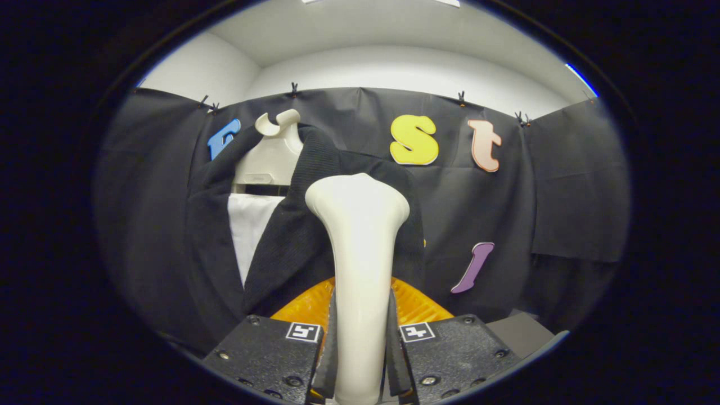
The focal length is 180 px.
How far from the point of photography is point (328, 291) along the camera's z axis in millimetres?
111

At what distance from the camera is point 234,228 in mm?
203

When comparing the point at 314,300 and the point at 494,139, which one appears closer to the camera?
the point at 314,300

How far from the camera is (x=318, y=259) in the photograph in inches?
7.18

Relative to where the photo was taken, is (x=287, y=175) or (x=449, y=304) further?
(x=449, y=304)

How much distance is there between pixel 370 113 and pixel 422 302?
76.3 centimetres

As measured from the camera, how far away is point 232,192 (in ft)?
0.71

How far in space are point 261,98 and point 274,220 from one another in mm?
941

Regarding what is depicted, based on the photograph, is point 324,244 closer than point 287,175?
Yes

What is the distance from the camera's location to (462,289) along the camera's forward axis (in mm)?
644

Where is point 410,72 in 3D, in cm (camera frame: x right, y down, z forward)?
(24.5, -81.5, 68.5)

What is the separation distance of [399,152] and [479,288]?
0.80m

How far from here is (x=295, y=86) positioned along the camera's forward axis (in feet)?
2.21

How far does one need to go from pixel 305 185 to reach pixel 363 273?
13.2 centimetres

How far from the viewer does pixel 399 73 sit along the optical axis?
68.9 centimetres

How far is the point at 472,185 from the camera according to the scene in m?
0.62

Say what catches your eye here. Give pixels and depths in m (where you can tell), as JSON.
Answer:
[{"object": "cream-white plastic garment steamer", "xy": [360, 236], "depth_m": 0.117}, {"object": "cream plastic hanger", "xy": [270, 152]}, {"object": "white inner garment", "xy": [247, 225], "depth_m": 0.201}, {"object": "black knitted jacket", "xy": [292, 247], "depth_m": 0.174}]

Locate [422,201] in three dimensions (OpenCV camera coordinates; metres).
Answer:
(0.206, -0.015, 0.634)
